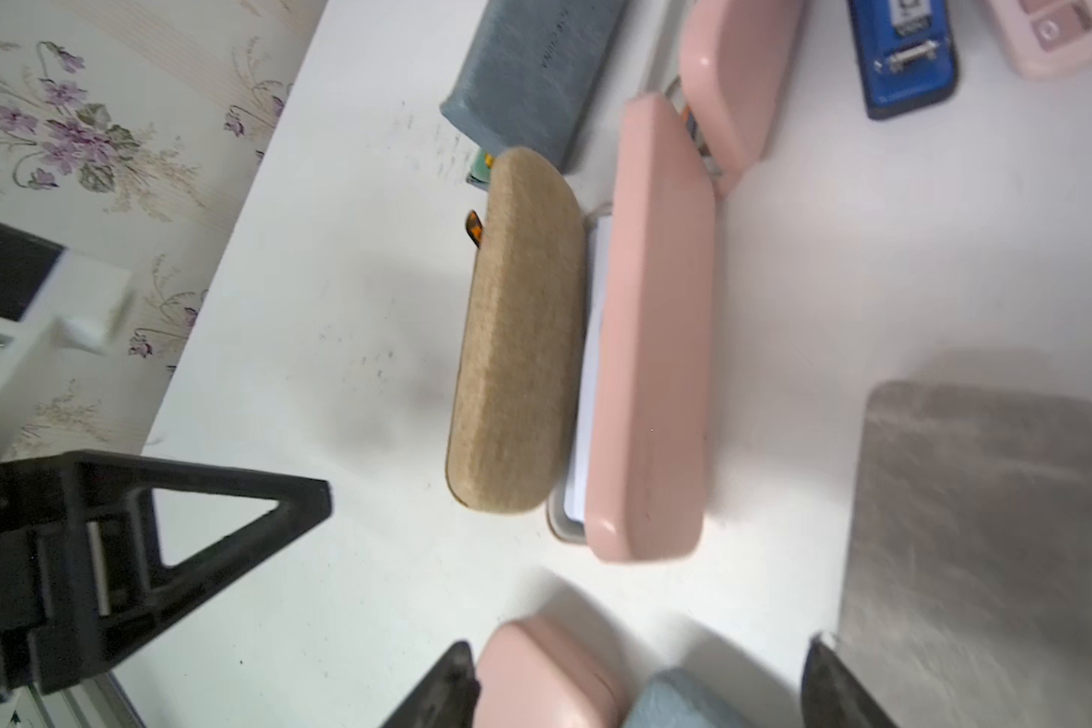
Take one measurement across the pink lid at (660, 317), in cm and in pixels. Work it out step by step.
True span ≈ 15.6 cm
Endpoints: (640, 559), (678, 115)
Span in the image = √((678 − 640)² + (559 − 115)²) = 446 px
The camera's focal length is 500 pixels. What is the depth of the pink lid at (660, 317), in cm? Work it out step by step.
Distance from the camera = focal length × true span / span in the image = 500 × 15.6 / 446 = 17.5 cm
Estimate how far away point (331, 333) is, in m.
0.376
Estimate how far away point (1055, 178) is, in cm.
19.1
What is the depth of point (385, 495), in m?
0.311
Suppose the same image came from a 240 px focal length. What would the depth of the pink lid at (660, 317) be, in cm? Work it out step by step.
Distance from the camera = focal length × true span / span in the image = 240 × 15.6 / 446 = 8.4 cm
